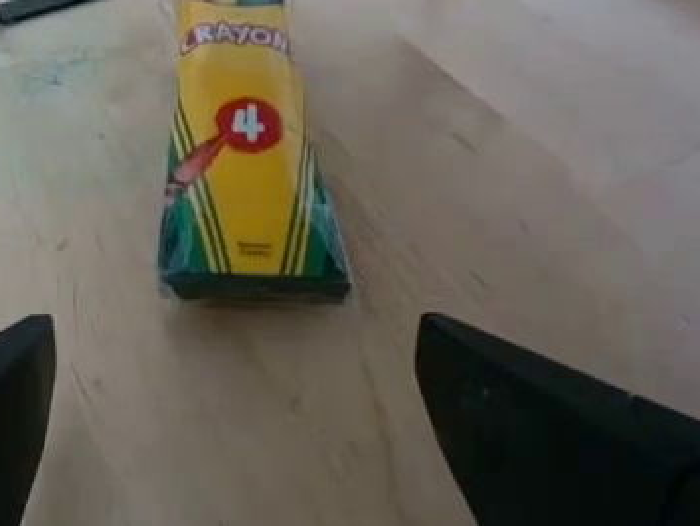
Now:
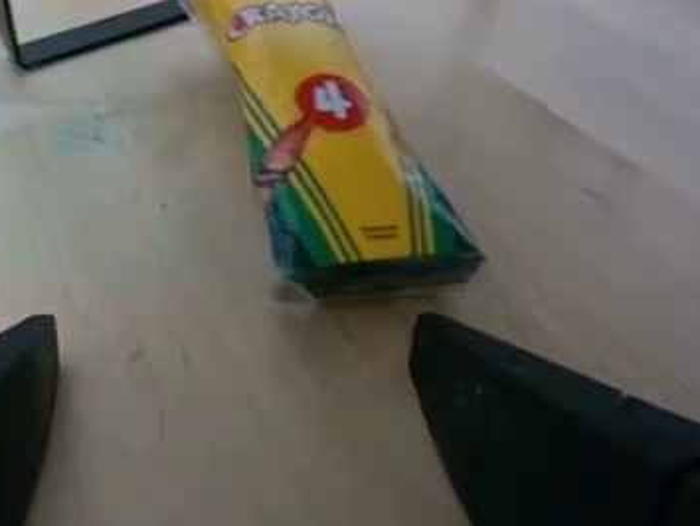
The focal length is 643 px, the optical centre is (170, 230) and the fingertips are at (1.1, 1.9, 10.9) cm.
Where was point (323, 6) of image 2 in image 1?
[273, 29]
